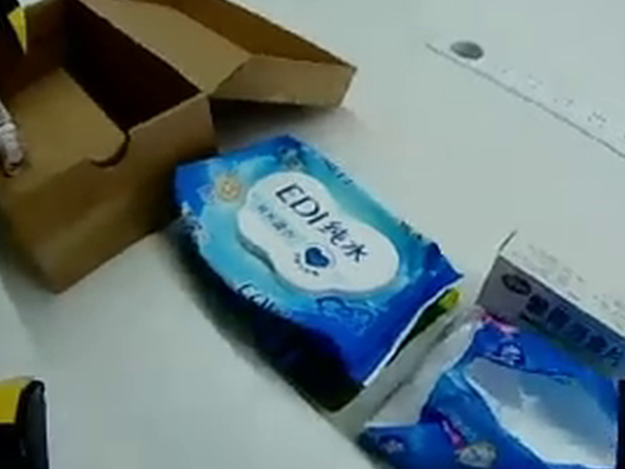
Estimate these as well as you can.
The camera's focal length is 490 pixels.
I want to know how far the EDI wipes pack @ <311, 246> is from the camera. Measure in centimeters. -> roughly 29.4 cm
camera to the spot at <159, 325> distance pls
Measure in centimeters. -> roughly 30.6 cm
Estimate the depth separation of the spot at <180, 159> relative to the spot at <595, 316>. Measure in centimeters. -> roughly 9.1 cm
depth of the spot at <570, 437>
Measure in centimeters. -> roughly 19.9 cm
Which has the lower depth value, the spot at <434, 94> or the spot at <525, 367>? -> the spot at <525, 367>
